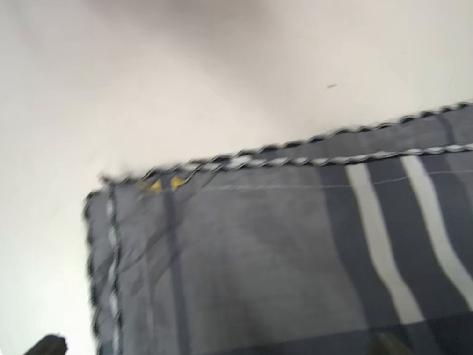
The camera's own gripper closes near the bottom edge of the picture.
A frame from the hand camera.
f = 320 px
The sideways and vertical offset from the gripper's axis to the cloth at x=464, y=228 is 168 mm to the right and 38 mm down.
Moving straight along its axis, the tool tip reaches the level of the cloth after 111 mm.
